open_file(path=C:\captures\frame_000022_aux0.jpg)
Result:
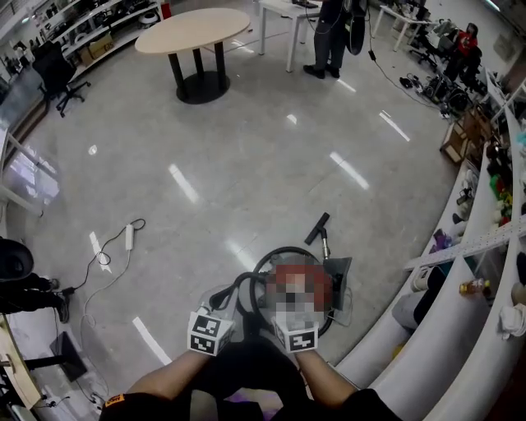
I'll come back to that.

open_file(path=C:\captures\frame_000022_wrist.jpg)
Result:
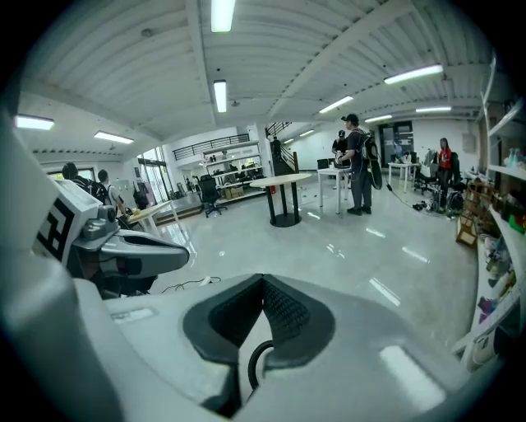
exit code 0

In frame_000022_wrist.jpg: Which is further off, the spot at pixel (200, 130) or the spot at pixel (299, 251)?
spot at pixel (200, 130)
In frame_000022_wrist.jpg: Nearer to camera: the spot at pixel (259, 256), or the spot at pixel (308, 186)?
spot at pixel (259, 256)
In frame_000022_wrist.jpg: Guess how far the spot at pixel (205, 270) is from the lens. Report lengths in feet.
4.4
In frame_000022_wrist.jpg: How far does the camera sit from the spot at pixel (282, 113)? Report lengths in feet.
12.1
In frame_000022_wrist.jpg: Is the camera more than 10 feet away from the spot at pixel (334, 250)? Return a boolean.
false
